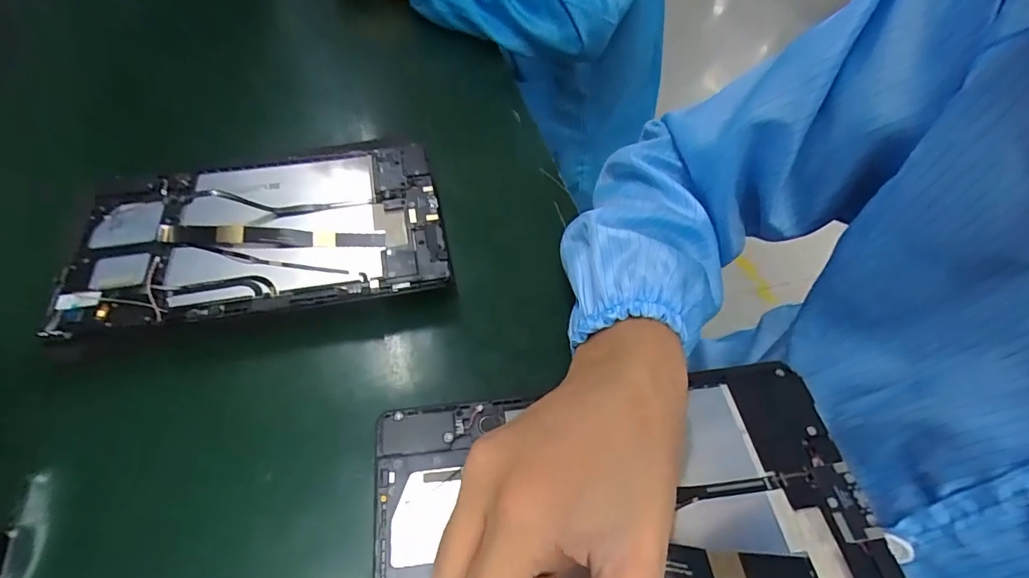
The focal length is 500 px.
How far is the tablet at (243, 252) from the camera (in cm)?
34.4
